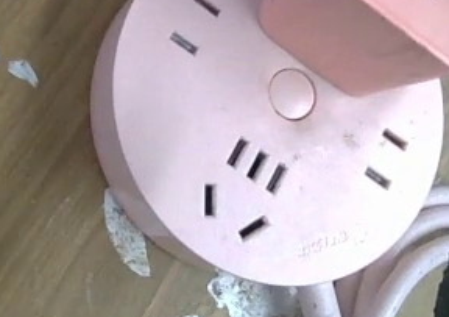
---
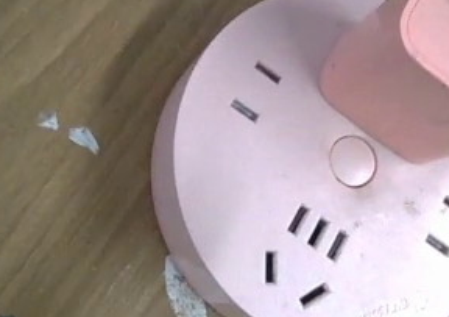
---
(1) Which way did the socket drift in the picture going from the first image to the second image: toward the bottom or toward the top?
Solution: toward the bottom
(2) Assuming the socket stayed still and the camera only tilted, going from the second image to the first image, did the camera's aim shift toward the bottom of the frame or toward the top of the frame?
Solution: toward the bottom of the frame
